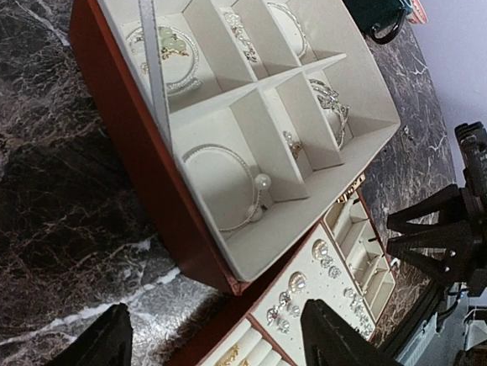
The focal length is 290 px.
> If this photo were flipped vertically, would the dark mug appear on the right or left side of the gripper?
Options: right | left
right
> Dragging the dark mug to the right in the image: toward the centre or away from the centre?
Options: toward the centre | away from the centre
away from the centre
